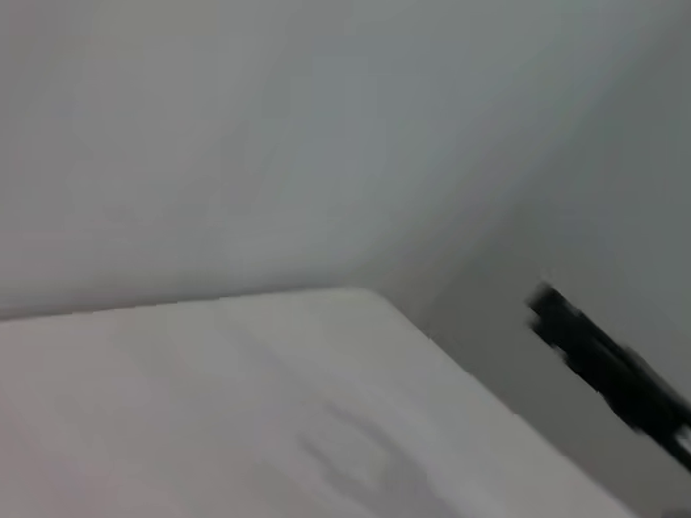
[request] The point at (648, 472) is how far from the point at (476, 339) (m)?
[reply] 0.241m
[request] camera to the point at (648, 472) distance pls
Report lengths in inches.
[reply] 35.0in
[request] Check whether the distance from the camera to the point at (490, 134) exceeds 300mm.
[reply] Yep
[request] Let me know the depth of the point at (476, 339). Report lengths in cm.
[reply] 99.2cm
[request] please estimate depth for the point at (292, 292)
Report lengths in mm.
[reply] 664mm
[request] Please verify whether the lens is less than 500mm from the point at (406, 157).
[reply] Nope
